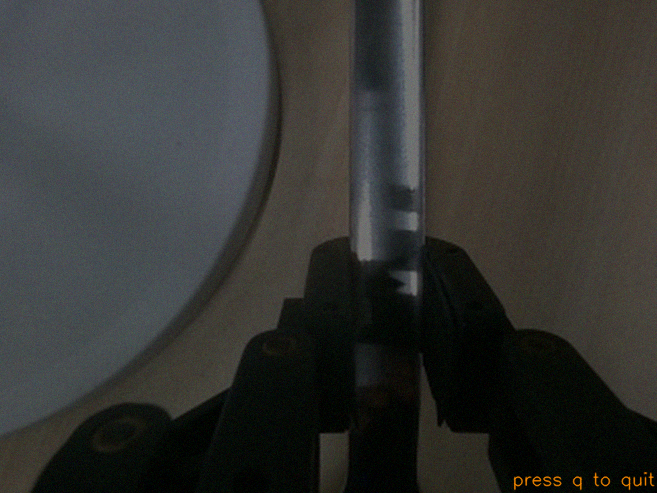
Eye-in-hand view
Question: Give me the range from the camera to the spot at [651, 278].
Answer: 13 centimetres.

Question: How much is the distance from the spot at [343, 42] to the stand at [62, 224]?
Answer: 10 centimetres.

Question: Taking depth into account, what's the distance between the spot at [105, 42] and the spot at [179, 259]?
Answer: 7 centimetres.

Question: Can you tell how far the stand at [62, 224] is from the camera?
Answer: 13 centimetres.

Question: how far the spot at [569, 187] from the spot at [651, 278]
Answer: 4 centimetres.

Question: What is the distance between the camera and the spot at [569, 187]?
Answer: 14 centimetres.

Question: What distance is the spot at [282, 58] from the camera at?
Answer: 15 centimetres.

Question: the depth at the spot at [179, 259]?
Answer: 13 centimetres.

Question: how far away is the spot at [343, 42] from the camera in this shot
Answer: 15 centimetres.

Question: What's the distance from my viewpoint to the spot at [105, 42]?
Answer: 14 centimetres.

